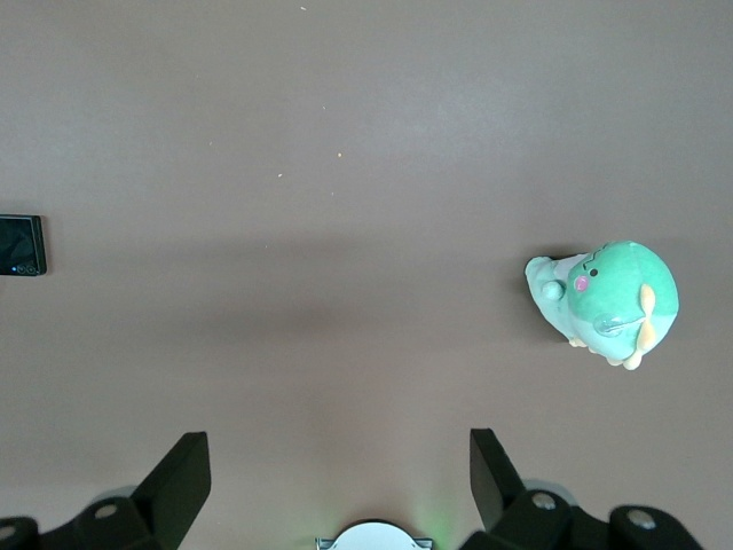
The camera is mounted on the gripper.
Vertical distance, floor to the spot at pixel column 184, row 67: 0 inches
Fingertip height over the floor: 18 inches
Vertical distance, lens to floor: 23 inches
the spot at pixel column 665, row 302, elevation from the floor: 7 inches
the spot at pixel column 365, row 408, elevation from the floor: 0 inches
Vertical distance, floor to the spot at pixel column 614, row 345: 7 inches
